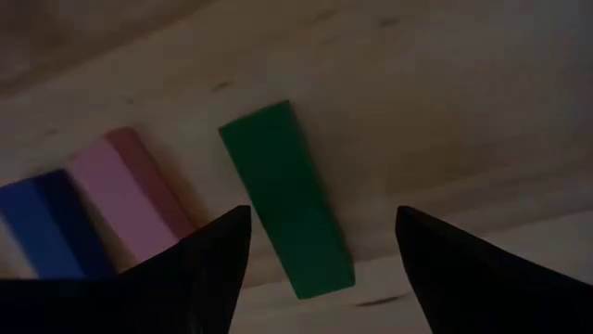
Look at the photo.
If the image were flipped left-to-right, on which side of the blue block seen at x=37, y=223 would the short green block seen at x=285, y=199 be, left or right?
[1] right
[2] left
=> 2
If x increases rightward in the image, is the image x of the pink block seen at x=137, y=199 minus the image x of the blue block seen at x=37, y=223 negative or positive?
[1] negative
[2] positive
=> 2
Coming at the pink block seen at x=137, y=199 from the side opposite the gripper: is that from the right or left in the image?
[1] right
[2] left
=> 2
